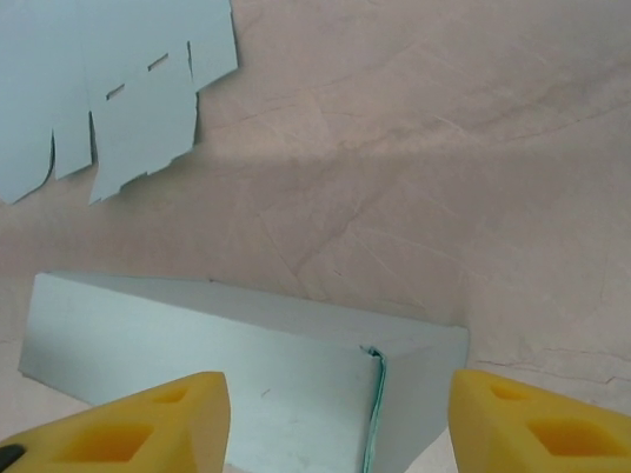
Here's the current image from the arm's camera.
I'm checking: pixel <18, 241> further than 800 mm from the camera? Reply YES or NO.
NO
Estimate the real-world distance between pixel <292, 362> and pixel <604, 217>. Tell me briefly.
Straight line: 140 mm.
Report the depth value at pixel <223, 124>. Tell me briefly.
I'd estimate 284 mm.
